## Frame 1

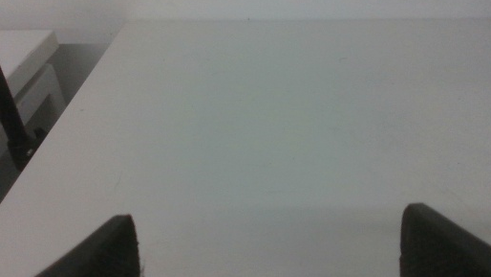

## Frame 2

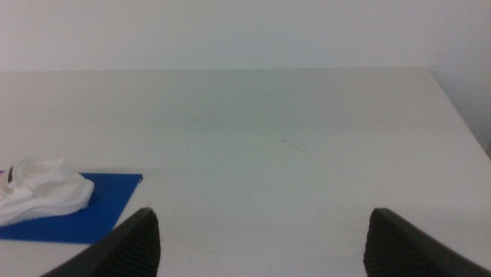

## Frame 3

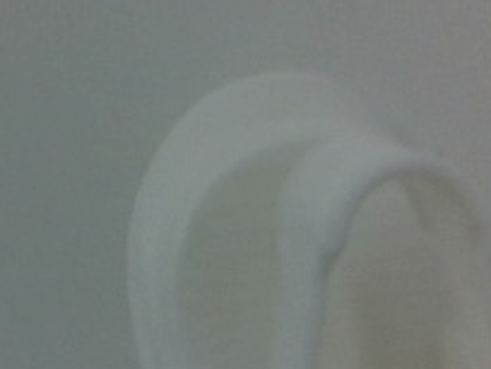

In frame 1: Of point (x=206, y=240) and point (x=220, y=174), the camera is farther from point (x=220, y=174).
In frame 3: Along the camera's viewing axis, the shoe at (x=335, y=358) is 7 inches out.
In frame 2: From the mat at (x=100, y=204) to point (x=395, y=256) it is 13 inches.
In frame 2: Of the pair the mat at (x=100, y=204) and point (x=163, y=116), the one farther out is point (x=163, y=116).
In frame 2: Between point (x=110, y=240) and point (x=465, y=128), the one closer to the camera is point (x=110, y=240).
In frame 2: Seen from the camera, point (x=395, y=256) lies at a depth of 4 inches.
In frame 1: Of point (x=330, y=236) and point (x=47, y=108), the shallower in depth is point (x=330, y=236).
